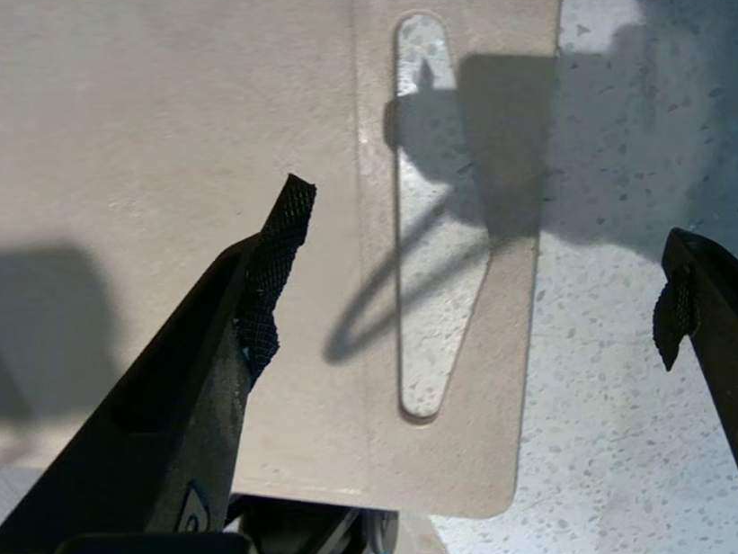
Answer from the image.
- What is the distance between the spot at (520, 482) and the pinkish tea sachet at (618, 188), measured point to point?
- not in frame
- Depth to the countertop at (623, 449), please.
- 227mm
